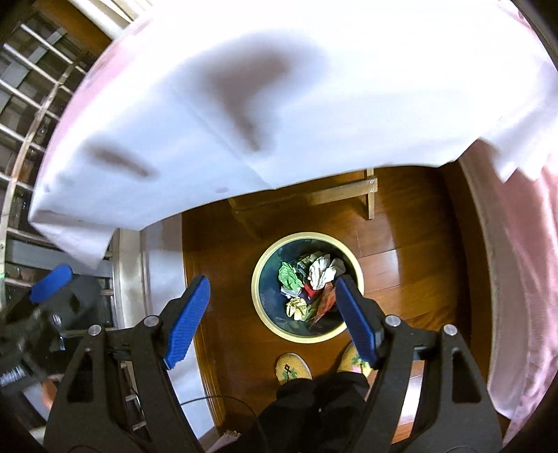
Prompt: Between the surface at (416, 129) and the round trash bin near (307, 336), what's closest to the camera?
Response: The surface at (416, 129).

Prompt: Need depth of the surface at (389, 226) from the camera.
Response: 0.638 metres.

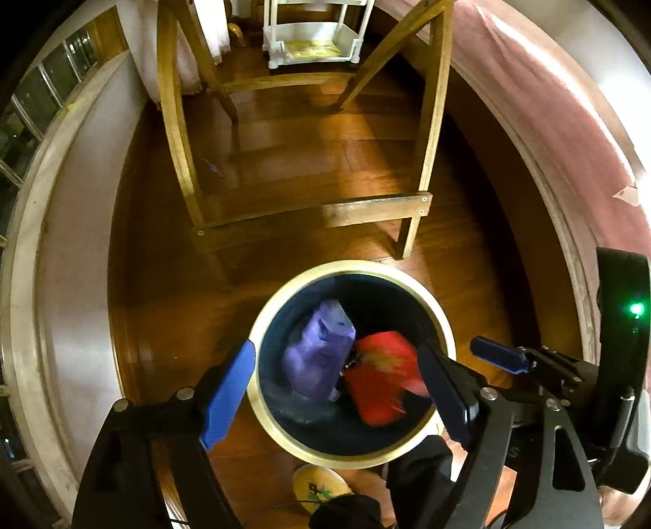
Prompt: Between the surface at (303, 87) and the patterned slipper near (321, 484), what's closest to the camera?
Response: The patterned slipper near (321, 484).

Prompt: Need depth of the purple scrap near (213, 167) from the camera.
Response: 0.563 metres.

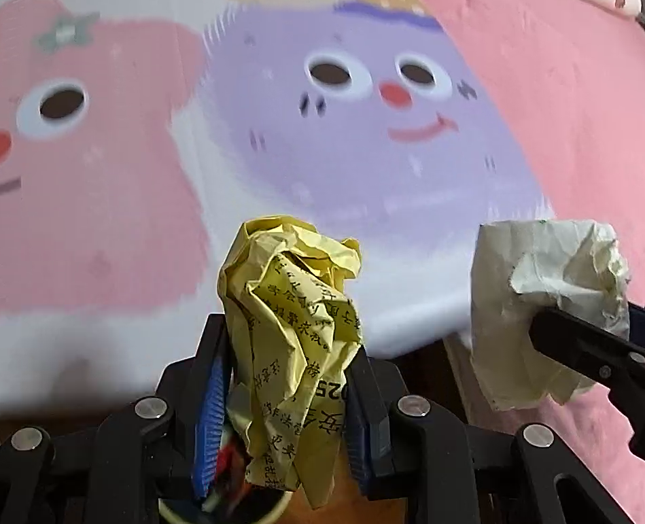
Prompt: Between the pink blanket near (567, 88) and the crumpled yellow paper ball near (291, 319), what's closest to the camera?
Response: The crumpled yellow paper ball.

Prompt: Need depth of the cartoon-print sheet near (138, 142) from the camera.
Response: 0.292 metres.

